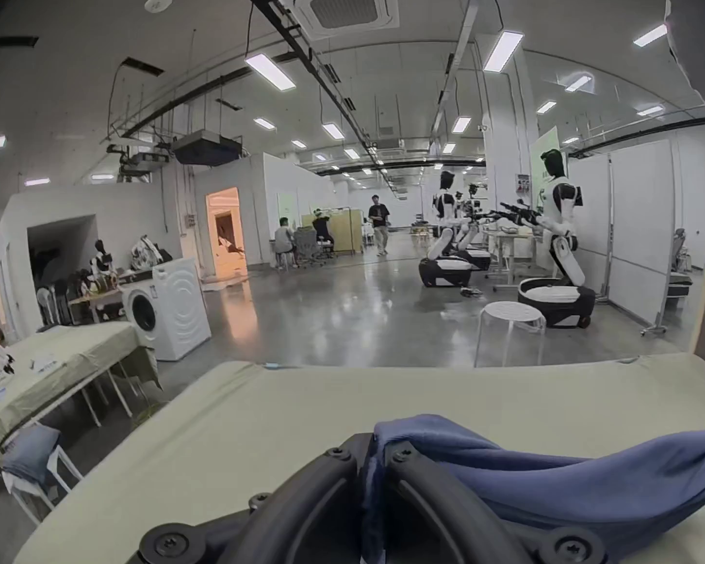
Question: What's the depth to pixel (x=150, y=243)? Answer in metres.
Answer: 2.13

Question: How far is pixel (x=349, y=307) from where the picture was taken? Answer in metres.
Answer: 3.33

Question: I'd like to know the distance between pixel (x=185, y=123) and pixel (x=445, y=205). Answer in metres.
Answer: 7.05

